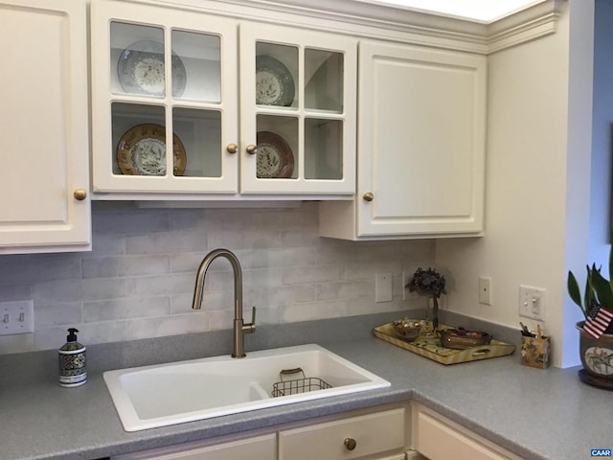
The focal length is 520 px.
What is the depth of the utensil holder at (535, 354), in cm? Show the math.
Edges: (535, 336), (535, 367)
Actual span ≈ 10.5 cm
Span in the image = 367 - 336 = 31 px
Distance from the camera = focal length * actual span / span in the image = 520 * 10.5 / 31 = 176.1 cm
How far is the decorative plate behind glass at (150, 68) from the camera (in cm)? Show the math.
Edges: (116, 72), (186, 71)
Actual span ≈ 20.8 cm
Span in the image = sqrt((186 - 116)^2 + (72 - 71)^2) = 70 px
Distance from the camera = focal length * actual span / span in the image = 520 * 20.8 / 70 = 154.5 cm
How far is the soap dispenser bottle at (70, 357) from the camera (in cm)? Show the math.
Edges: (72, 327), (72, 387)
Actual span ≈ 18.4 cm
Span in the image = 387 - 327 = 60 px
Distance from the camera = focal length * actual span / span in the image = 520 * 18.4 / 60 = 159.5 cm
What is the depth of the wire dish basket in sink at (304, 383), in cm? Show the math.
Edges: (271, 394), (330, 384)
Actual span ≈ 22.2 cm
Span in the image = sqrt((330 - 271)^2 + (394 - 384)^2) = 60 px
Distance from the camera = focal length * actual span / span in the image = 520 * 22.2 / 60 = 192.4 cm
